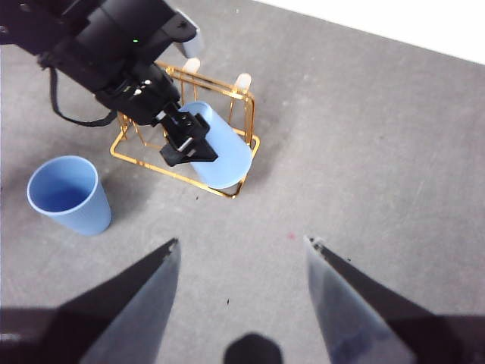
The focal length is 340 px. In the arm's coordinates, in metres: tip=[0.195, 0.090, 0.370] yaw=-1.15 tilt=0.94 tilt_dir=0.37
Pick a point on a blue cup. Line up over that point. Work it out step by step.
Blue cup: at (64, 189)
Going straight down, the gripper lands at: (225, 352)
Error right in the image: about -0.231 m
Error up in the image: about 0.193 m
Image right, in the arm's axes = (cos(yaw), sin(yaw)) = (cos(-1.15), sin(-1.15)) = (0.408, -0.913)
Image up, in the arm's axes = (-sin(yaw), cos(yaw)) = (0.913, 0.408)
Move = error right * image right + error up * image up = -0.231 * (0.408, -0.913) + 0.193 * (0.913, 0.408) = (0.082, 0.290) m
Target = tip + move = (0.195, 0.090) + (0.082, 0.290) = (0.277, 0.380) m
Length of the move = sqrt(0.082^2 + 0.290^2) = 0.301 m
Lined up already (within 0.02 m)? 0.301 >= 0.02, so no
